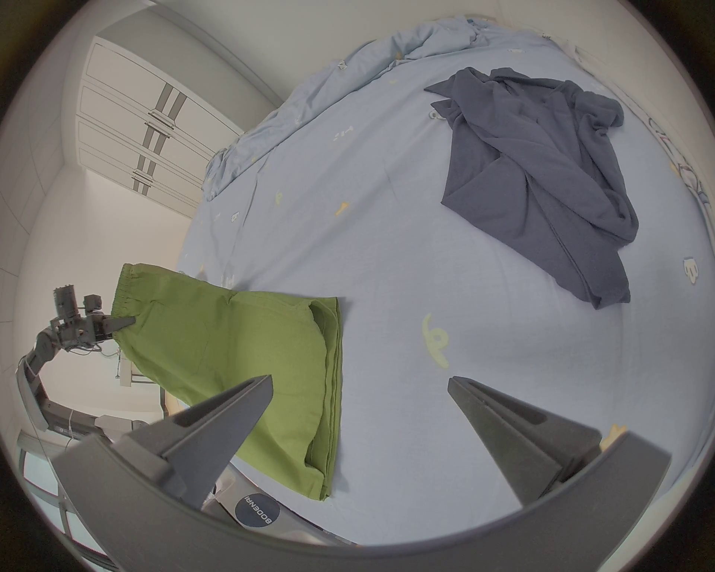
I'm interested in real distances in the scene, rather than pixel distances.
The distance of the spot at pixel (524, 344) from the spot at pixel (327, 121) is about twenty-four inches.
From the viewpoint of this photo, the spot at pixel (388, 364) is seven inches away.
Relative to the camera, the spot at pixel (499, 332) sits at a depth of six inches.
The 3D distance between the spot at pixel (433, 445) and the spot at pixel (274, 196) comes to twenty-one inches.
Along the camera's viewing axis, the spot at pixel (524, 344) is five inches out.
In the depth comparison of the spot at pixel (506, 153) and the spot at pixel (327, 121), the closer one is the spot at pixel (506, 153).
